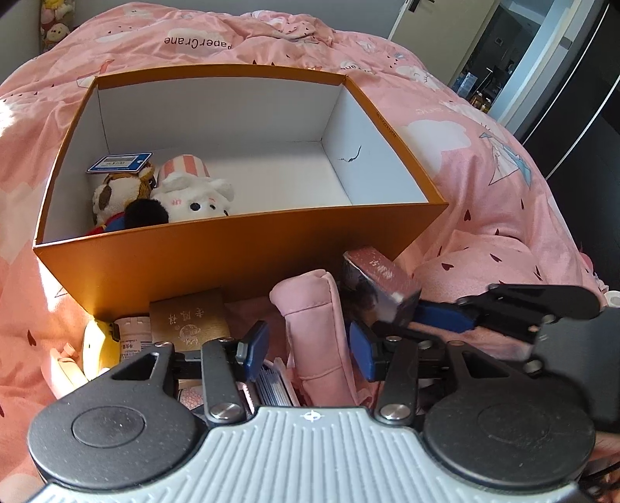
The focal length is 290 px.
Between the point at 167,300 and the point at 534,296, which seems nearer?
the point at 534,296

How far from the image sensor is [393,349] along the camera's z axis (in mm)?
100

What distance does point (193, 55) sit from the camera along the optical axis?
1.666 feet

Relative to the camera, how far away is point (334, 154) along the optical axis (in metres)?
0.368

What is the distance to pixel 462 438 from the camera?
4.7cm

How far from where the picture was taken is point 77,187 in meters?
0.168

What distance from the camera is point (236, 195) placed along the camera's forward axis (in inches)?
12.03

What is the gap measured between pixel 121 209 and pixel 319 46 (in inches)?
35.87

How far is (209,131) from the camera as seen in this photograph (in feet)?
1.037

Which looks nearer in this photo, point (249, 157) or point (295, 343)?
point (295, 343)

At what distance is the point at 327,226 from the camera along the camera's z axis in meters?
0.189

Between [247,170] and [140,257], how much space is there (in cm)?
21.4

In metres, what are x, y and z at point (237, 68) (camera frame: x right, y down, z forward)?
(-0.080, -0.203, 0.253)

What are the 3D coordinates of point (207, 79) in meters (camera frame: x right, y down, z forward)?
(-0.112, -0.192, 0.250)

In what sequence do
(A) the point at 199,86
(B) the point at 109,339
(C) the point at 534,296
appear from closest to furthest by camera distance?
(C) the point at 534,296
(B) the point at 109,339
(A) the point at 199,86

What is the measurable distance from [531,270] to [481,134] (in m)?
0.211

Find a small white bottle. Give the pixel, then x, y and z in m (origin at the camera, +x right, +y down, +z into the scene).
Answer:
(133, 332), at (-0.140, 0.058, 0.192)

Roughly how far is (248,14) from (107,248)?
4.578ft
